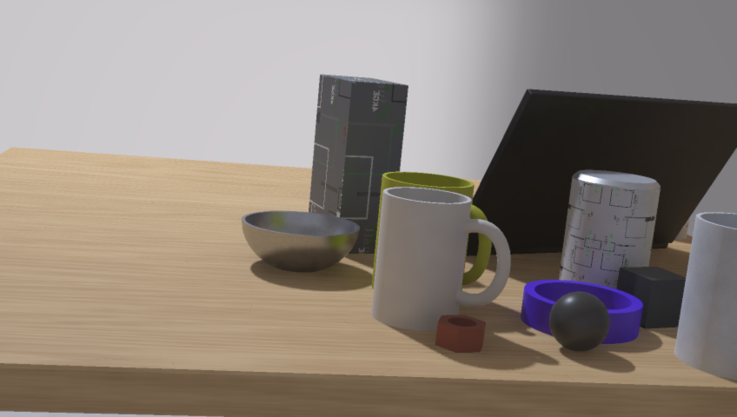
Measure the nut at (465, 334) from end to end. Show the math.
True size ~ 3.2 cm
Endpoints: (437, 331), (483, 336)
Size in the image = sqrt((483 - 437)**2 + (336 - 331)**2) = 46 px
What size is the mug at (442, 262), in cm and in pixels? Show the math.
True size ~ 11.0 cm
Endpoints: (436, 330), (450, 192)
Size in the image = sqrt((450 - 436)**2 + (330 - 192)**2) = 139 px
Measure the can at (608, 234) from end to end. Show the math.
True size ~ 9.9 cm
Endpoints: (601, 285), (617, 172)
Size in the image = sqrt((617 - 601)**2 + (285 - 172)**2) = 114 px
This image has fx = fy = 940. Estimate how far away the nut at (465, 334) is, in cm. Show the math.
Depth = focal length * true size / size in the image = 940 * 3.2 / 46 = 65.4 cm
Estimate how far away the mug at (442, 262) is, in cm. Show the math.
Depth = focal length * true size / size in the image = 940 * 11.0 / 139 = 74.4 cm
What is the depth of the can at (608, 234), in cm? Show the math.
Depth = focal length * true size / size in the image = 940 * 9.9 / 114 = 81.6 cm
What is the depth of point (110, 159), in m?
1.36
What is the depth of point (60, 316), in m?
0.65
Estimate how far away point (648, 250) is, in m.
0.80
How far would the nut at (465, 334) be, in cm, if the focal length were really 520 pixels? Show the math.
Depth = focal length * true size / size in the image = 520 * 3.2 / 46 = 36.2 cm
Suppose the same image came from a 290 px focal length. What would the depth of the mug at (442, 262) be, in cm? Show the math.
Depth = focal length * true size / size in the image = 290 * 11.0 / 139 = 22.9 cm
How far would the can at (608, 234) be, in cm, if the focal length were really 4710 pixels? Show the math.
Depth = focal length * true size / size in the image = 4710 * 9.9 / 114 = 409.0 cm
